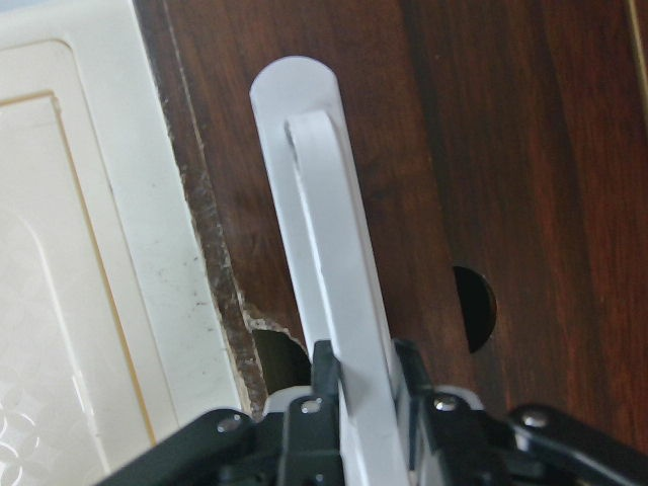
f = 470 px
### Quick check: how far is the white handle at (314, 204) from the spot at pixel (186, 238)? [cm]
7.3

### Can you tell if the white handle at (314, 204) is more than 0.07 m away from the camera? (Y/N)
Y.

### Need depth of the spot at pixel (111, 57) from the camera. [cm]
18.5

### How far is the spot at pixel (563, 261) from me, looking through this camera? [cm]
20.1

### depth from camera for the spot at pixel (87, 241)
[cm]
19.0

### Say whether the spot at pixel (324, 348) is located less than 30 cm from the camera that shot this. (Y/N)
Y.

